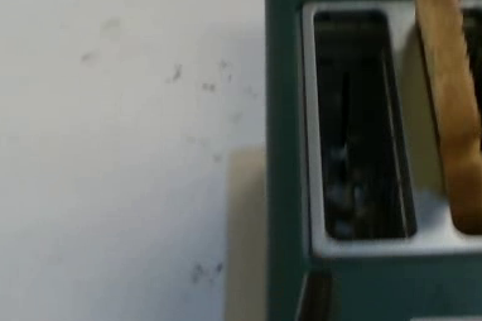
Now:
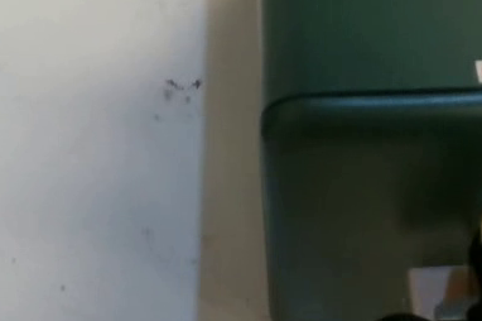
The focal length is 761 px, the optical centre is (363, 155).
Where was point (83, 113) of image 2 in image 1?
[127, 296]
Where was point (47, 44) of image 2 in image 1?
[98, 237]
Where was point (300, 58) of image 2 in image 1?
[292, 320]
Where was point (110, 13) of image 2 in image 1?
[149, 208]
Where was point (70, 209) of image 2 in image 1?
out of view
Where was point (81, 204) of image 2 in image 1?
out of view
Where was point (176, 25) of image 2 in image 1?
[202, 217]
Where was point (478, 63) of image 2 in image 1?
[412, 320]
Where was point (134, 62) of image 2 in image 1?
[168, 250]
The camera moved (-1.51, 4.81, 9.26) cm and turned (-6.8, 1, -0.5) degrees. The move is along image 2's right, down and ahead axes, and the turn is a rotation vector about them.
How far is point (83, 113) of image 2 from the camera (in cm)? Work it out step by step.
Match in image 1: (127, 296)
Lens distortion: small
With the camera's turn undone = (127, 296) rotated by (6.8, -1, 0.5) degrees = (115, 203)
Disparity in y = 203 - 113 = 90 px
Pixels from centre = 203 - 155 = 48 px
Depth = (focal length · move down - pixels from centre · move ahead) / disparity = (761 · 4.81 - 48 · 9.26) / 90 = (3660.41 - 444.48) / 90 = 3215.93 / 90 = 35.7 cm
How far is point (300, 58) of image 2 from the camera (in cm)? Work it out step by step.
Match in image 1: (292, 320)
Lens distortion: small
With the camera's turn undone = (292, 320) rotated by (6.8, -1, 0.5) degrees = (279, 227)
Disparity in y = 227 - 58 = 169 px
Pixels from centre = 227 - 155 = 72 px
Depth = (focal length · move down - pixels from centre · move ahead) / disparity = (761 · 4.81 - 72 · 9.26) / 169 = (3660.41 - 666.72) / 169 = 2993.69 / 169 = 17.7 cm
